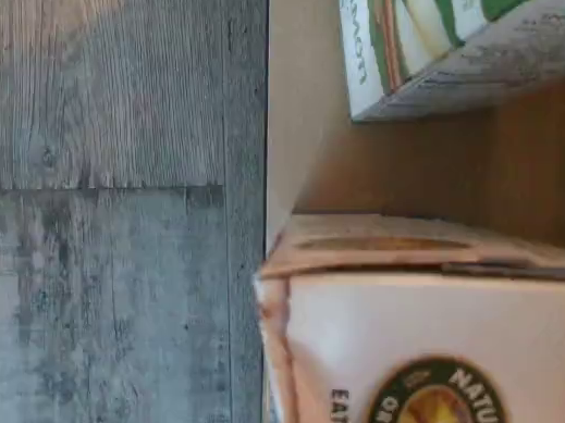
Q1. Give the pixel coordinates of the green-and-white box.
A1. (x=453, y=13)

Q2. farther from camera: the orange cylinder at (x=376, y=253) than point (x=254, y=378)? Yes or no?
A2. I can't find the orange cylinder in this picture.

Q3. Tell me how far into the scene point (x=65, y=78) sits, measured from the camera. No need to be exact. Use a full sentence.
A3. The range from the camera to point (x=65, y=78) is 15 in.

